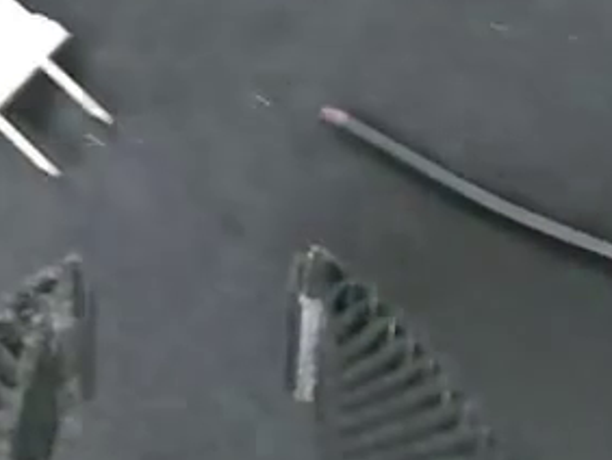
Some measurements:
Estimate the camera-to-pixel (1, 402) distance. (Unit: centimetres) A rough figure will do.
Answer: 10
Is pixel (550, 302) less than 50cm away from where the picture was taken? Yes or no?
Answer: yes
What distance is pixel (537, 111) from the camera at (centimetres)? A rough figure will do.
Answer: 18
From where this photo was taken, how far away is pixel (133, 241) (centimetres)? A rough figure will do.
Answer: 17
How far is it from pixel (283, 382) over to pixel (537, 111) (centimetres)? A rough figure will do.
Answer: 7
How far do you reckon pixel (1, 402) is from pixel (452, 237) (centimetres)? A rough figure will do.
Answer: 10
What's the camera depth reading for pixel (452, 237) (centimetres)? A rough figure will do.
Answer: 18
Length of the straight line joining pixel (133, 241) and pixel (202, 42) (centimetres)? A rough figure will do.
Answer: 4
